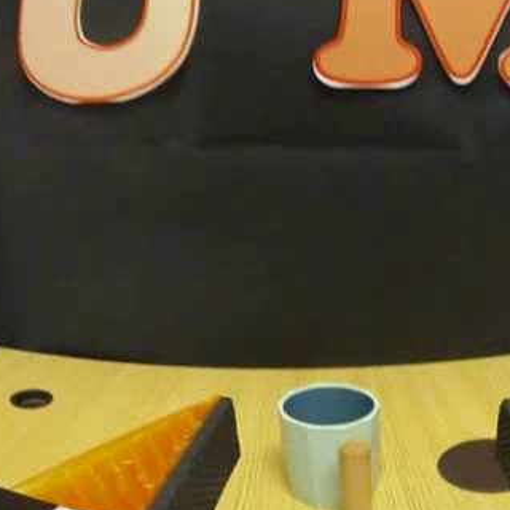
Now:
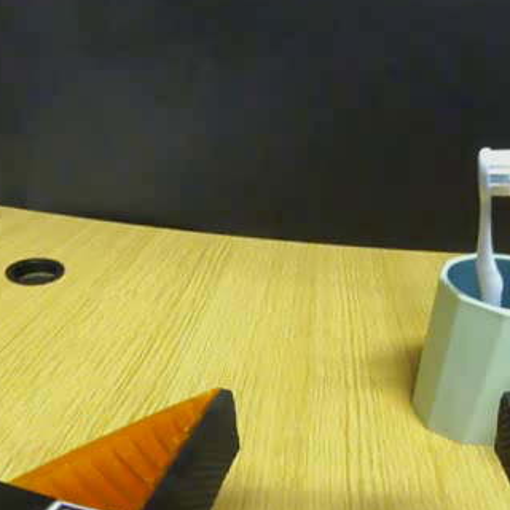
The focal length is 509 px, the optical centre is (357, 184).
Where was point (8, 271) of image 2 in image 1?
[11, 399]
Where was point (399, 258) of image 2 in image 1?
[310, 375]
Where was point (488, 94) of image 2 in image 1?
[359, 241]
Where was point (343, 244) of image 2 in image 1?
[271, 369]
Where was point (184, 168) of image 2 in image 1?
[138, 317]
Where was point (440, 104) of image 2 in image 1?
[322, 253]
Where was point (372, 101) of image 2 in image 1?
[268, 257]
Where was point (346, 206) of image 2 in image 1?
[266, 339]
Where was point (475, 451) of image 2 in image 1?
out of view
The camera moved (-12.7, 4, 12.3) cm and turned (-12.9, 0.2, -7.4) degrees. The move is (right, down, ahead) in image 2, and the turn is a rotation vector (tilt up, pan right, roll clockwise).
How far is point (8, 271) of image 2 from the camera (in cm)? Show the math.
Same point in image 1: (11, 399)
Lens distortion: too large to triangulate
Depth ≈ 38.6 cm
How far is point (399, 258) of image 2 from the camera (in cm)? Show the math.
Same point in image 1: (310, 375)
Lens distortion: too large to triangulate
Depth ≈ 52.3 cm
